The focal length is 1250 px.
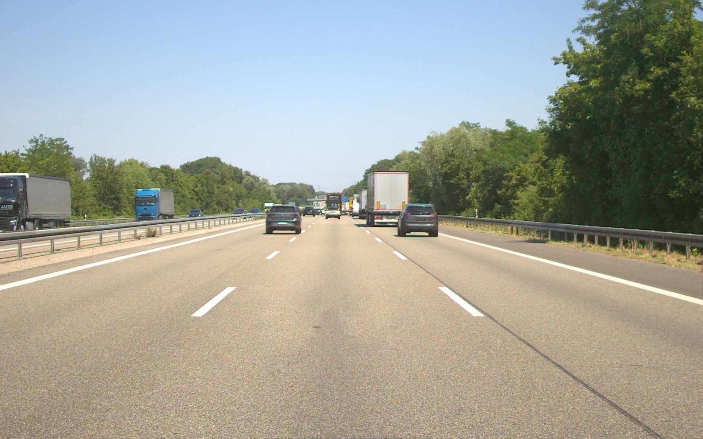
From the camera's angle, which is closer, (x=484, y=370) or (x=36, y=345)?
(x=484, y=370)

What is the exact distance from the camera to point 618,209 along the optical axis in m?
59.2

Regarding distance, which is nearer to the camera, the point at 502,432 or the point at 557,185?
the point at 502,432

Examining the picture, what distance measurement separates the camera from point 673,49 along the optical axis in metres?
47.7

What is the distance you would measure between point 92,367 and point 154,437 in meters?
3.49

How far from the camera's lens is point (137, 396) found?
9.91 meters

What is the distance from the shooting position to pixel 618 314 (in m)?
17.6

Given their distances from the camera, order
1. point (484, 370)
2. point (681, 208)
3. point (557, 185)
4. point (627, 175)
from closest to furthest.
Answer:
point (484, 370) → point (681, 208) → point (627, 175) → point (557, 185)

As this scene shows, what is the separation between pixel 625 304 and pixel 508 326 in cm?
413

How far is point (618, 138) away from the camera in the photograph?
55.5 metres

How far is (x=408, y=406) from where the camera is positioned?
9.42 metres

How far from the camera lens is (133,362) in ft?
39.2

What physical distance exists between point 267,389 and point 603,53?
52855 mm

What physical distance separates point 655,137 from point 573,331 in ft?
121

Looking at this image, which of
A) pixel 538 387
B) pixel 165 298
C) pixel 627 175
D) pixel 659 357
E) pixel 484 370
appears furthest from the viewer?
pixel 627 175

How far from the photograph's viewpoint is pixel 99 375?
36.3 ft

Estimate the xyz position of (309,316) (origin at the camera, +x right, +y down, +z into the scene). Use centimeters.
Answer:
(-54, 136, 1682)

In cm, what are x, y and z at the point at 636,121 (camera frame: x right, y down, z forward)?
(1244, -401, 5422)

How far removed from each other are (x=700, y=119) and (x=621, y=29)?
643 centimetres

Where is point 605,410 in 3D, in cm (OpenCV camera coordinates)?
(190, 143, 927)

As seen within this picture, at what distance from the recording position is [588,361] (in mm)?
12127

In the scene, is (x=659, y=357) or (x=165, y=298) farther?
(x=165, y=298)

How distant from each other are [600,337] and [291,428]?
6.85 meters
